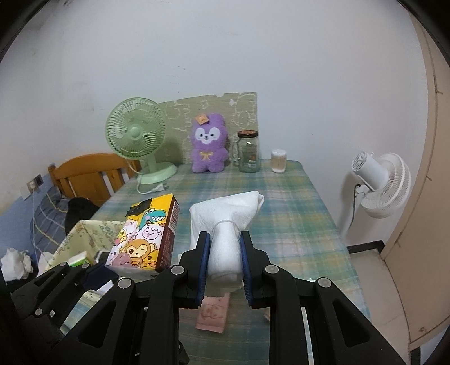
With two side-by-side cameras at this spot, which would have the bigger pixel offset between views: the purple plush toy or the pink packet at <211, 318>? The pink packet
Nudging the cartoon-print fabric bin at <91, 236> so it sits nearer the image's vertical centre line means moving it which way, right or left? Right
